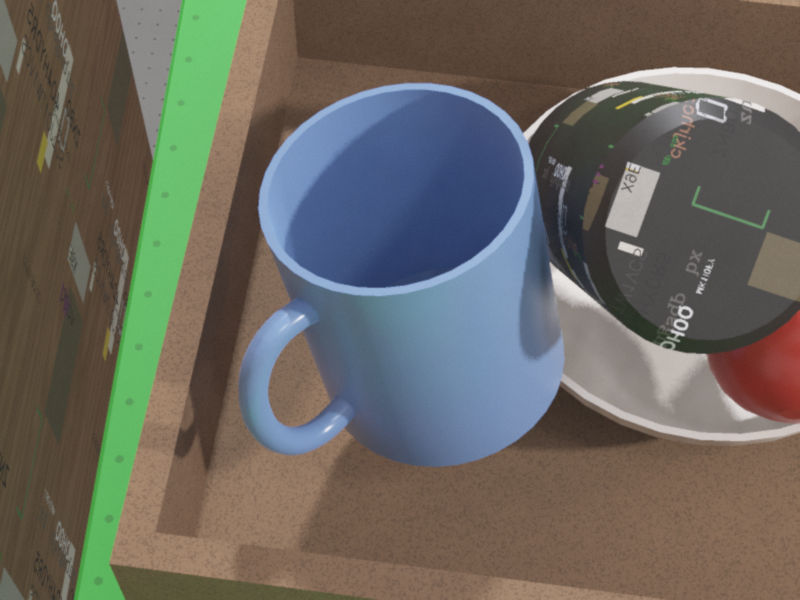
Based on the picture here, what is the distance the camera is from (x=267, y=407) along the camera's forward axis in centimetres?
50.2

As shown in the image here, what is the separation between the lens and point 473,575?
52.0 centimetres

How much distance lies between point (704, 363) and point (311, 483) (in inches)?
6.82

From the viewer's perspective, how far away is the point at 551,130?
568 millimetres

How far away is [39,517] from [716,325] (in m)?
0.662

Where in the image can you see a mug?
(404, 224)

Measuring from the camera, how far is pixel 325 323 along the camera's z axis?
1.627 feet

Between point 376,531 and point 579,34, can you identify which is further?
point 579,34

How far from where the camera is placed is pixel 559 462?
0.620 m

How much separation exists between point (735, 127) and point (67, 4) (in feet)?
2.160

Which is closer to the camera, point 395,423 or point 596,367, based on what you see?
point 395,423

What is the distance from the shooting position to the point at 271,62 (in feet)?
2.140

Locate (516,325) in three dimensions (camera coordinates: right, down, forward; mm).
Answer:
(39, 9, 507)

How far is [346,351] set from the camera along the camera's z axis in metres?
0.504

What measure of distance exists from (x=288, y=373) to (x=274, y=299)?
3.7 cm

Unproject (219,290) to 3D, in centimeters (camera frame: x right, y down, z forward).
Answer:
(-7.1, -0.4, 59.4)

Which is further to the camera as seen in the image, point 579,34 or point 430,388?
point 579,34

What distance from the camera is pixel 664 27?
26.51 inches
